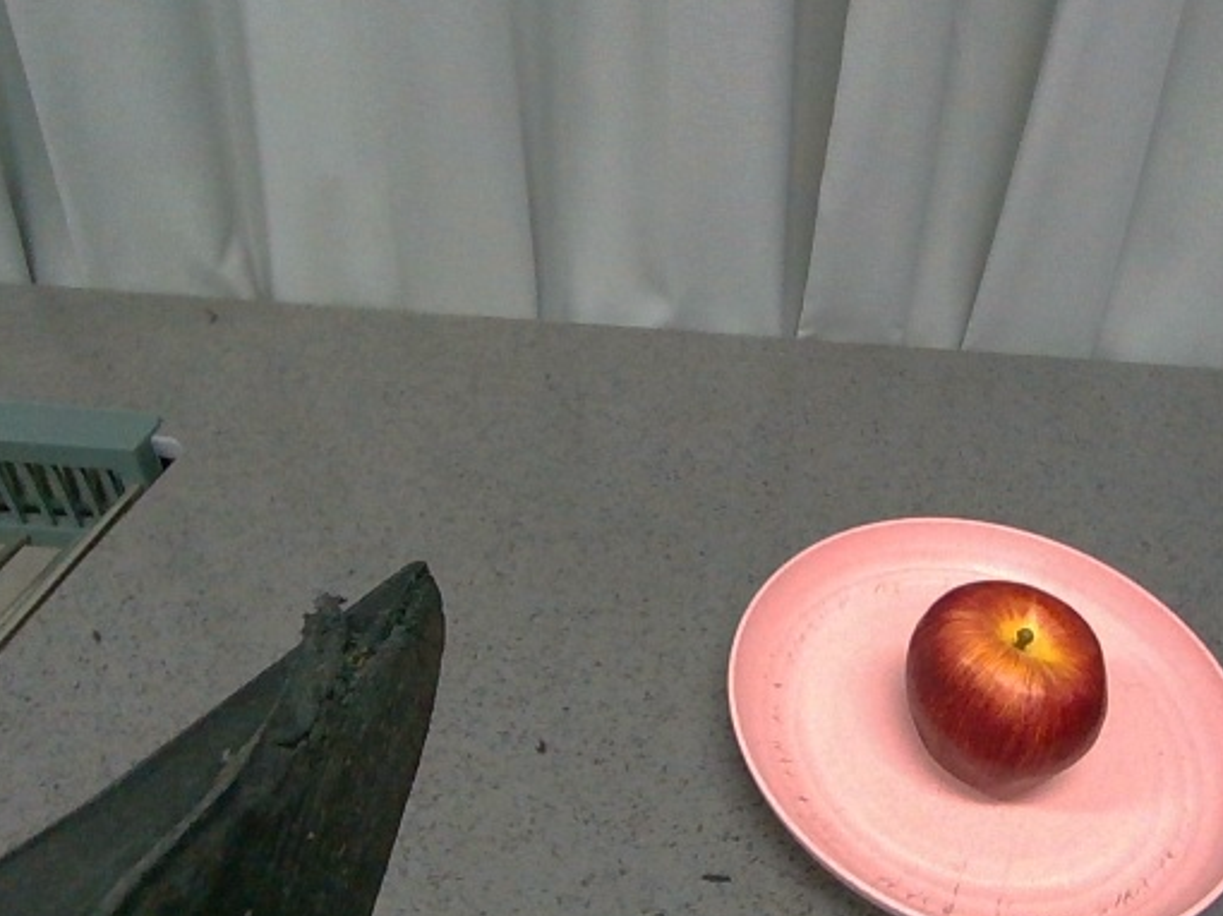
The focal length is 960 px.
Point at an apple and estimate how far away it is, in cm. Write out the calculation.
Location: (1003, 663)
Edge pixels: (1007, 581), (1007, 794)
Apparent size = 794 − 581 = 213 px
Real size ≈ 8.4 cm
Distance = focal length × real size ÷ apparent size = 960 × 8.4 ÷ 213 = 37.9 cm
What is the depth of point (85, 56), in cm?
63.5
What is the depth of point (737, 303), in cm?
72.6
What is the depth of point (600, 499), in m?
0.56
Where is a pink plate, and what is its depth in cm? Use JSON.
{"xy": [1121, 847], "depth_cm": 37.9}
